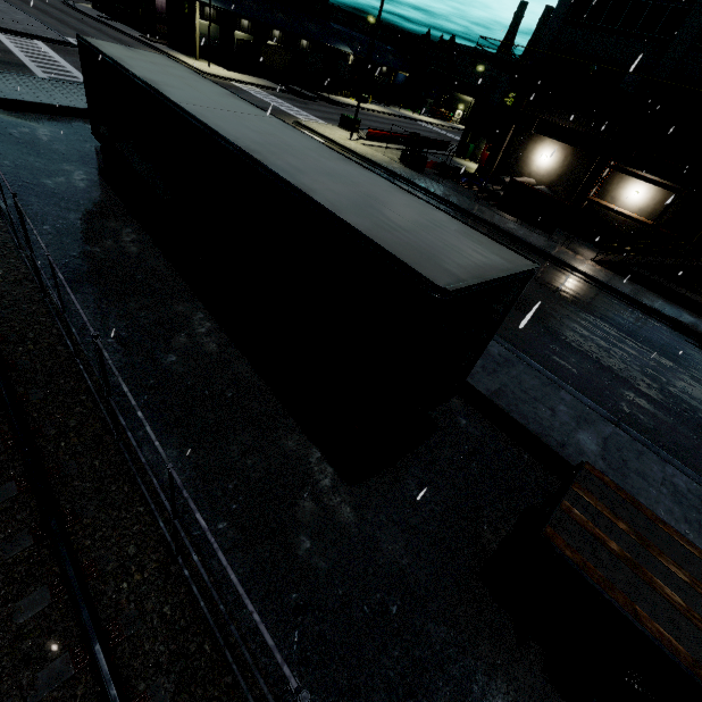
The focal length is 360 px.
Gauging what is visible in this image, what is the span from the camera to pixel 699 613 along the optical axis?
4.57m

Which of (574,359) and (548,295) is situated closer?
(574,359)

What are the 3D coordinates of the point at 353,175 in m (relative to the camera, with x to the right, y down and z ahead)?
(0.05, -3.39, 7.04)

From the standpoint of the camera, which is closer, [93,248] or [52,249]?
[52,249]

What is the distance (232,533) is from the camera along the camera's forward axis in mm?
5329

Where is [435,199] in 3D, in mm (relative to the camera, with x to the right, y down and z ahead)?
(5363, -9620, 23153)

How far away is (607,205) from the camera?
996 inches

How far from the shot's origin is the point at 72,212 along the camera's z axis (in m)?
10.9

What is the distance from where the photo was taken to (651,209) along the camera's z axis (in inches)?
979

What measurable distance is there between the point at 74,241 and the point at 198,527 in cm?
860

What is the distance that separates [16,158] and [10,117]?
5064 millimetres

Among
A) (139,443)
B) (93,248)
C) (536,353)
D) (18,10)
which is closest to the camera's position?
(139,443)

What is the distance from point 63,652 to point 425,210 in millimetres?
7528

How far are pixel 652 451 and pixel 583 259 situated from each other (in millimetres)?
15307

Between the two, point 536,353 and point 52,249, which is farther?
point 536,353

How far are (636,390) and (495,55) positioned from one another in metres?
30.0

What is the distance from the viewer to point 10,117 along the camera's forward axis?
15043 mm

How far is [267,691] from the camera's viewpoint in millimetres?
3139

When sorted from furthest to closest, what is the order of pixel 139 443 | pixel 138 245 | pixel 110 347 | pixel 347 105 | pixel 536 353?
1. pixel 347 105
2. pixel 536 353
3. pixel 138 245
4. pixel 110 347
5. pixel 139 443

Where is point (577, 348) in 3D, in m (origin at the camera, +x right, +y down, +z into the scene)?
(7.83, -0.10, 12.58)

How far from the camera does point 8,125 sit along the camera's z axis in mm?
14209

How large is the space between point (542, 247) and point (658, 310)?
6.33 metres

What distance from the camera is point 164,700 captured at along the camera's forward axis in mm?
3584
